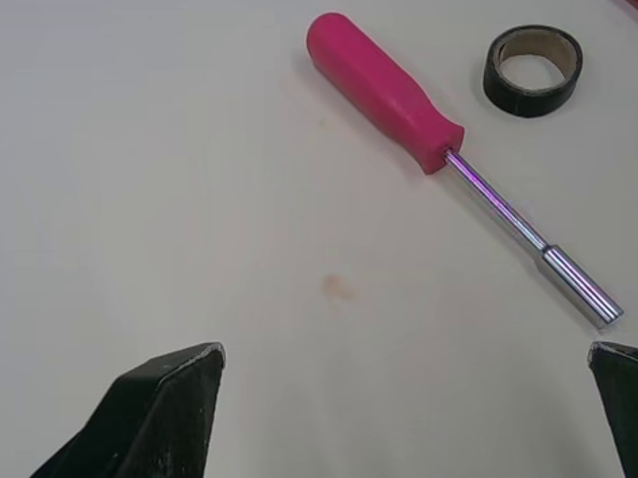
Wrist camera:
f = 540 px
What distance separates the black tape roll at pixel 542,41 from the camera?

231 mm

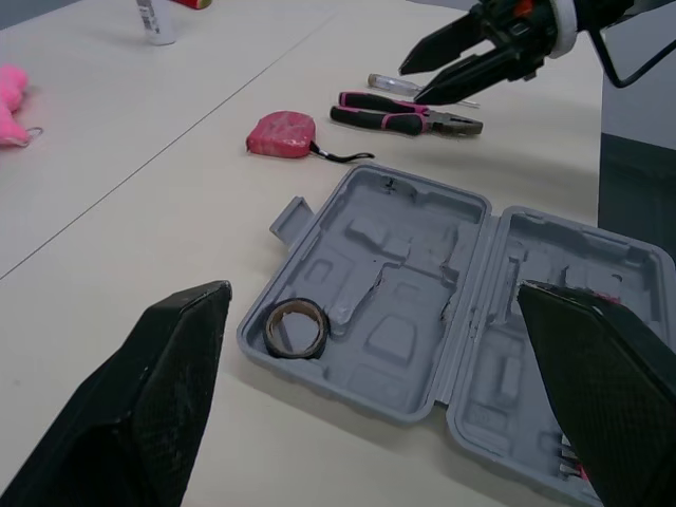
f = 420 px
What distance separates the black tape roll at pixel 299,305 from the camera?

265 mm

